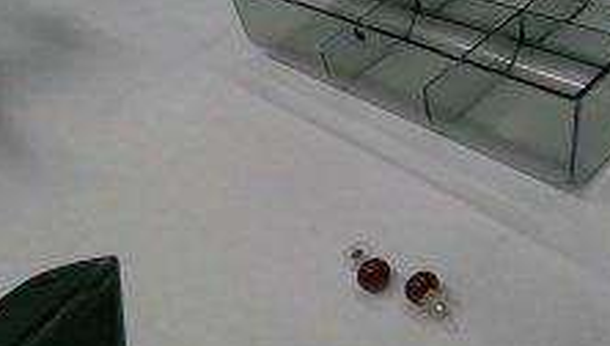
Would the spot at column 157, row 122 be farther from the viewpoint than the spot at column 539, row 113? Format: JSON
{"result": true}

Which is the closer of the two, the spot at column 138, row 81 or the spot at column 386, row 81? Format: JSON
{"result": "spot at column 386, row 81"}

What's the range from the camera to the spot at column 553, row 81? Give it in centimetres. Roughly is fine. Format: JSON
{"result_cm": 24}

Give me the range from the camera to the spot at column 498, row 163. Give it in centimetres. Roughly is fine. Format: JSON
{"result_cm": 22}

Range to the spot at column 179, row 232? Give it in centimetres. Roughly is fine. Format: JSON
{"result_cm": 24}

